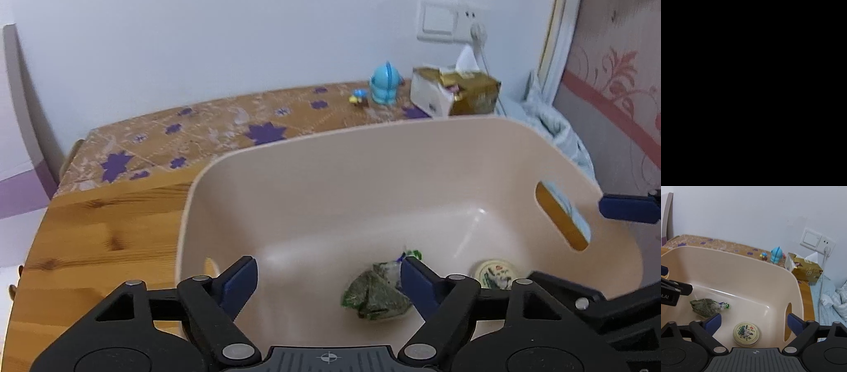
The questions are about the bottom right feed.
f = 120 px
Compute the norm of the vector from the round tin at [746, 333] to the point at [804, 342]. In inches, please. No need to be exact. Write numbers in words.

seven inches

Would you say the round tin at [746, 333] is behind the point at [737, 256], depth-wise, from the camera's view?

no

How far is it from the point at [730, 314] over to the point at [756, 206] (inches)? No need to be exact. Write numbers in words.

nineteen inches

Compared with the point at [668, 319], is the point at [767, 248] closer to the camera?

no

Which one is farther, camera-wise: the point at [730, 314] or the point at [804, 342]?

the point at [730, 314]

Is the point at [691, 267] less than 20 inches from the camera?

yes

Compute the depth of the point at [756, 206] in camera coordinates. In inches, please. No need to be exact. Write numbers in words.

nineteen inches

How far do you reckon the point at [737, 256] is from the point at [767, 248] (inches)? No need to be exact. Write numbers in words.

fourteen inches

